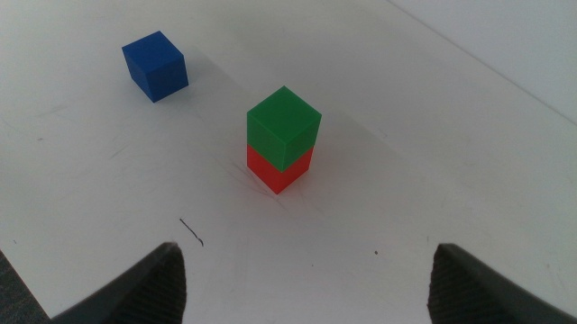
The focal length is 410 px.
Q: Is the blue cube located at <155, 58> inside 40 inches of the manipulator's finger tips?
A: yes
